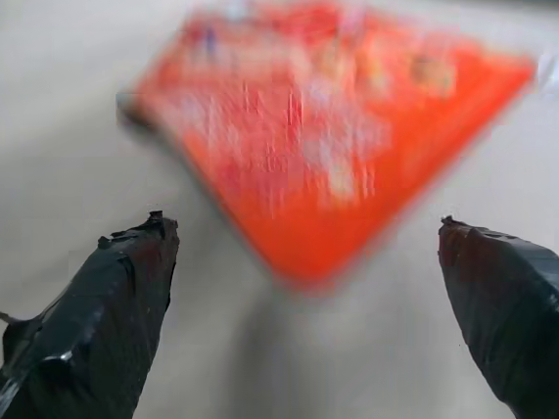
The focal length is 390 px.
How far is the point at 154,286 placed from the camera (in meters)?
0.08

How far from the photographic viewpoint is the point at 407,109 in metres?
0.18

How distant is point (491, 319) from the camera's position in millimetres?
79

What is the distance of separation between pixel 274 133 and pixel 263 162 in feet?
0.06

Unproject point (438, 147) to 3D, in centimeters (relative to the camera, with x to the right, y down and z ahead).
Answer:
(6.8, -2.7, 16.7)

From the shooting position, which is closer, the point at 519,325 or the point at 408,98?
the point at 519,325

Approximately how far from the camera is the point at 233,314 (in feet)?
0.40

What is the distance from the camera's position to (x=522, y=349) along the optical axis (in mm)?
69

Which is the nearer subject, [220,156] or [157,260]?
[157,260]

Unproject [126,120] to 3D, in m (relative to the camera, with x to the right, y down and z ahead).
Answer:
(-0.080, -0.047, 0.200)

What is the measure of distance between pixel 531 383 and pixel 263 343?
0.226ft

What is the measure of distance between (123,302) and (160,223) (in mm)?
32

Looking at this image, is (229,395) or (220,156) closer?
(229,395)

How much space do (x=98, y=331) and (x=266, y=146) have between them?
0.376 ft

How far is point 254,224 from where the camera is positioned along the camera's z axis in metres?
0.14

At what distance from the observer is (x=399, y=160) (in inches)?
6.30

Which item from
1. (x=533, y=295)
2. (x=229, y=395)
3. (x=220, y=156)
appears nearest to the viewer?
(x=533, y=295)

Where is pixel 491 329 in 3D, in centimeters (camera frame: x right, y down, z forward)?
(4.2, 2.4, 7.9)

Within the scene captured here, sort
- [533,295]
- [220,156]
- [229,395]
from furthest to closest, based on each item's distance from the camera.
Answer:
[220,156] > [229,395] > [533,295]

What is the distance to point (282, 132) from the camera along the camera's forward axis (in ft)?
0.55

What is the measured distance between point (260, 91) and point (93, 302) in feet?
0.48

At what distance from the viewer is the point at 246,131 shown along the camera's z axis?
0.17 meters

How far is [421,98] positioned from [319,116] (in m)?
0.05
